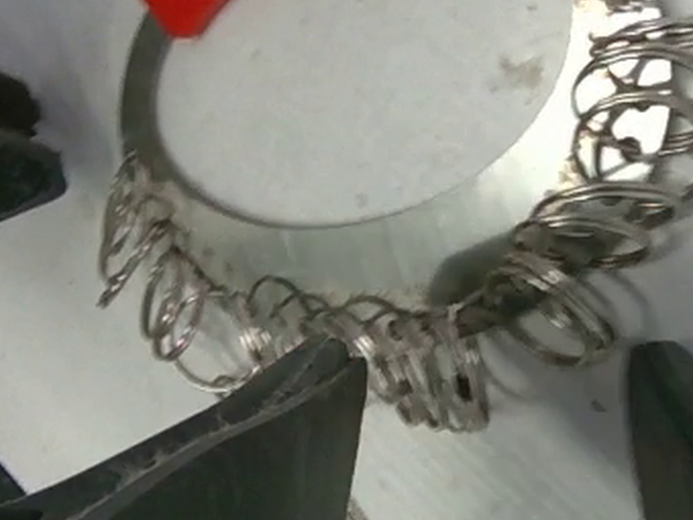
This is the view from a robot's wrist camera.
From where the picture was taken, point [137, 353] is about 24 cm away.
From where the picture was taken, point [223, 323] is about 21 cm away.
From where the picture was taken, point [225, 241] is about 20 cm away.
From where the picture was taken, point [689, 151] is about 13 cm away.
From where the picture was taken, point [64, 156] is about 24 cm away.
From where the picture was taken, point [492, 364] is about 17 cm away.
